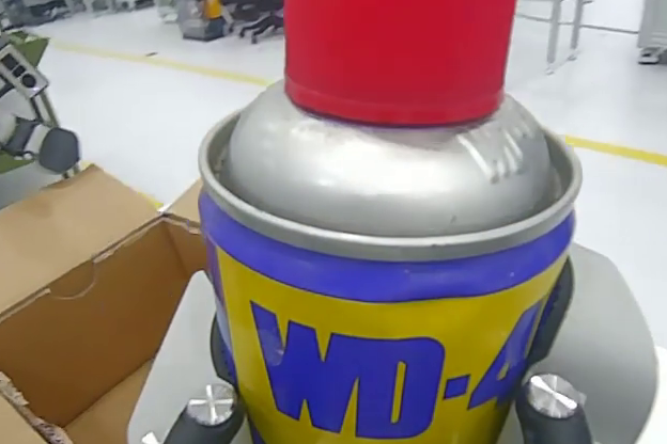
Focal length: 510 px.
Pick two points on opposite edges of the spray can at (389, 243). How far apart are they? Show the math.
True size ≈ 5.4 cm
Edges: (208, 243), (569, 243)
Size in the image = 569 - 208 = 361 px
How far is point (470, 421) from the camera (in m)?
0.09
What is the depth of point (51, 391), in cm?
51.1
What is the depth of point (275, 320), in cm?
7.6
